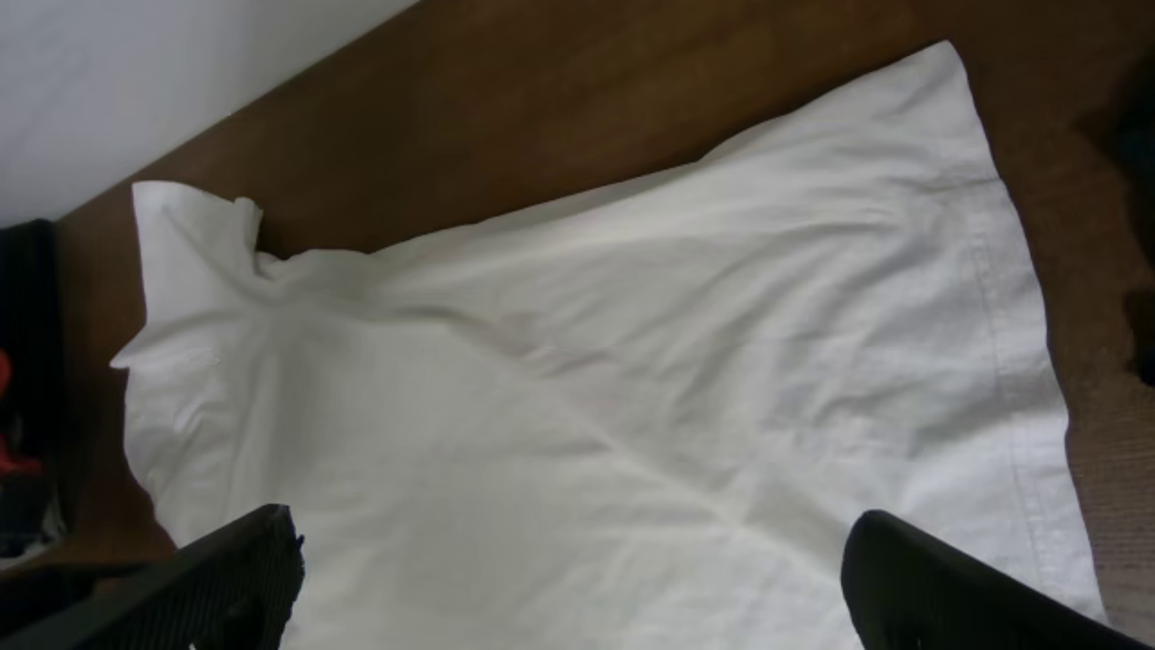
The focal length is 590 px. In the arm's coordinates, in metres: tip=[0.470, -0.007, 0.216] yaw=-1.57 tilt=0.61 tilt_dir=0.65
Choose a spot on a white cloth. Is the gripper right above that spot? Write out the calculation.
White cloth: at (580, 407)
Spot straight below the gripper: (741, 410)
Error right in the image: about -0.090 m
Error up in the image: about -0.003 m
Image right, in the arm's axes = (cos(yaw), sin(yaw)) = (cos(-1.57), sin(-1.57)) = (0.001, -1.000)
Image up, in the arm's axes = (-sin(yaw), cos(yaw)) = (1.000, 0.001)
Move = error right * image right + error up * image up = -0.090 * (0.001, -1.000) + (-0.003) * (1.000, 0.001) = (-0.003, 0.090) m
New position = tip + move = (0.470, -0.007) + (-0.003, 0.090) = (0.467, 0.083) m
Length of the move = sqrt((-0.003)^2 + 0.090^2) = 0.090 m
Lined up (within 0.02 m)? 0.090 >= 0.02, so no
